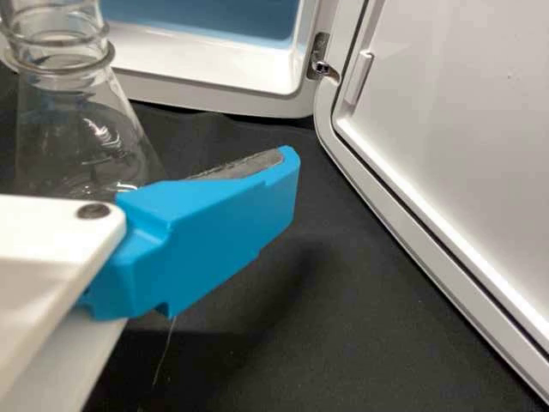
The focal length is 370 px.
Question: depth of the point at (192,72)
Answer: 30.4 cm.

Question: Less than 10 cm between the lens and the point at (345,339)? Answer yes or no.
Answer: No.

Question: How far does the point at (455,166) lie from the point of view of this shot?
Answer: 19.3 cm.

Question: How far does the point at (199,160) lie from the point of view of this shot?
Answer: 26.7 cm.

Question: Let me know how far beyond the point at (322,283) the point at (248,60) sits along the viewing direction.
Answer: 12.9 cm.

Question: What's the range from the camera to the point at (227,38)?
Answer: 36.3 cm.

